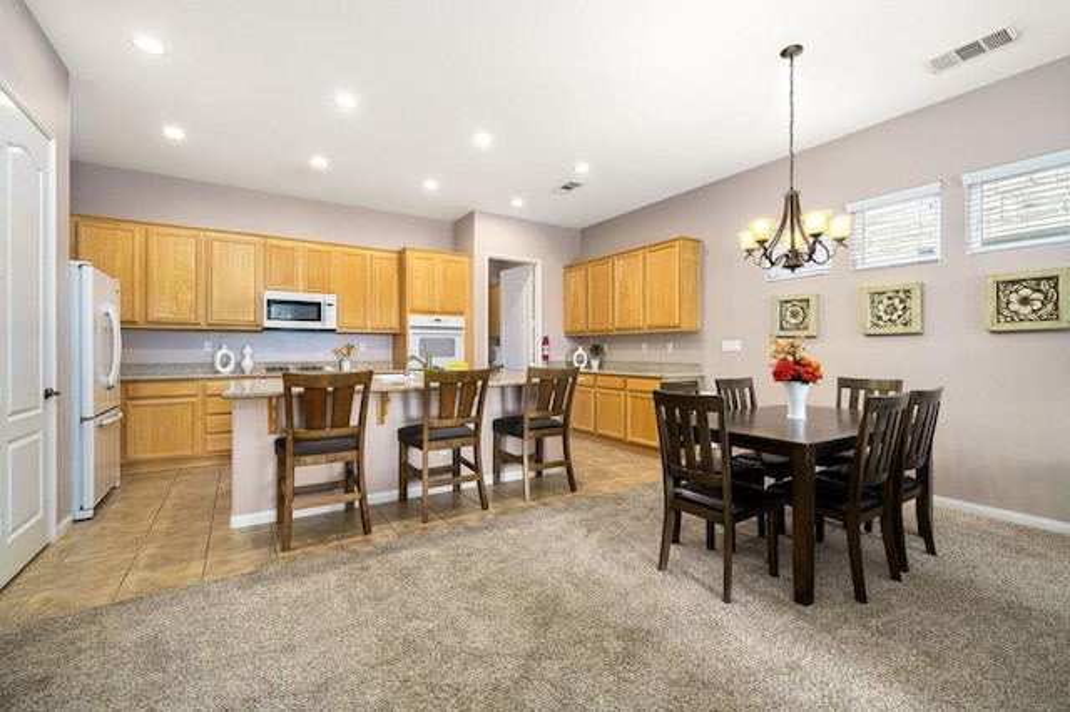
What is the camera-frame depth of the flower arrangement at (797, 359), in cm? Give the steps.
Edge pixels: (770, 365), (821, 365)
Physical size across the line of sight ~ 30.0 cm
Apparent size = 821 - 770 = 51 px
Focal length ~ 490 px
Distance from the camera = focal length * physical size / apparent size = 490 * 30.0 / 51 = 288.2 cm
